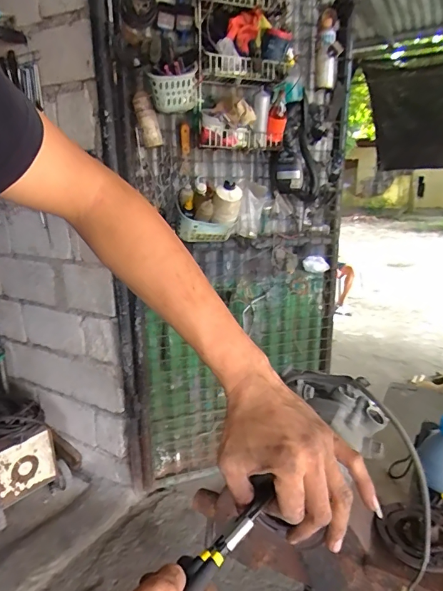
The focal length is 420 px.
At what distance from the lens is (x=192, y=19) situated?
1.321 metres

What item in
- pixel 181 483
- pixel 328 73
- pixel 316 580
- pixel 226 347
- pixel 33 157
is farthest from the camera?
pixel 181 483

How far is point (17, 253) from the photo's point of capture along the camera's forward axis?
1.797 metres

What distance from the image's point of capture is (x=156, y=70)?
4.051ft

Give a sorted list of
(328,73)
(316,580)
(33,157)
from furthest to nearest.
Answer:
1. (328,73)
2. (316,580)
3. (33,157)

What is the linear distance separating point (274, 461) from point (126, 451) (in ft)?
5.114

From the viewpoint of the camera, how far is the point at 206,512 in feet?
1.950

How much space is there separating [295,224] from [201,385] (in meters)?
0.774

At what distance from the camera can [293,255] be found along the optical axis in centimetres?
171.1

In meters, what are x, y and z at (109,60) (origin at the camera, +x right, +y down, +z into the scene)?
(-0.359, -0.754, 1.332)

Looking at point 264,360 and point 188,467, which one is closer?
point 264,360

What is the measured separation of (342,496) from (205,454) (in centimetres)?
161.4

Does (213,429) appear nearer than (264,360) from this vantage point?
No

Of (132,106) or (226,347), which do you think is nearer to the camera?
(226,347)

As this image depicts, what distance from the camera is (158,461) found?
1.740 m

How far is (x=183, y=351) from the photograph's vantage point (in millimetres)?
1685

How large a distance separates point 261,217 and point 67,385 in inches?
43.91

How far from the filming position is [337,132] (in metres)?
1.639

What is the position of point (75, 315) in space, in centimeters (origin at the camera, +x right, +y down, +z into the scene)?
(-60.2, 8.4, 171.0)

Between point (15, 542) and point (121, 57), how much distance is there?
173.6 centimetres

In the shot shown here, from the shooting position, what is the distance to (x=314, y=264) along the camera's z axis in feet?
5.694

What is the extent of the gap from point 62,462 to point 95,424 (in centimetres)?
20.9

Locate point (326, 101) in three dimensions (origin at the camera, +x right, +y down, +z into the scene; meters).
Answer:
(0.402, -0.743, 1.593)
